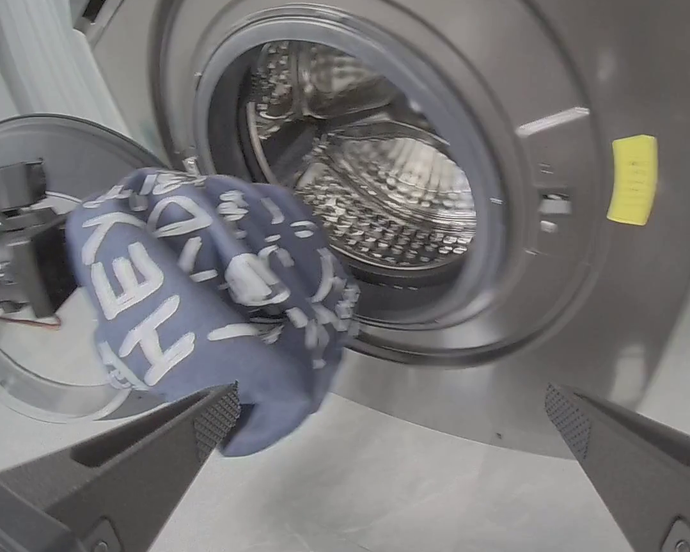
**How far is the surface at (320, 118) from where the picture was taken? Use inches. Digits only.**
23

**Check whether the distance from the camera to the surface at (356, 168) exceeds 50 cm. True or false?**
true

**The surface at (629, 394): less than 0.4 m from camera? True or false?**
true

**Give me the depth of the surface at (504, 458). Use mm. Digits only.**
468

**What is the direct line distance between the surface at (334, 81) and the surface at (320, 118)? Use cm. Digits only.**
9

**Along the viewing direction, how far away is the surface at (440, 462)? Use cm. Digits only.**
51

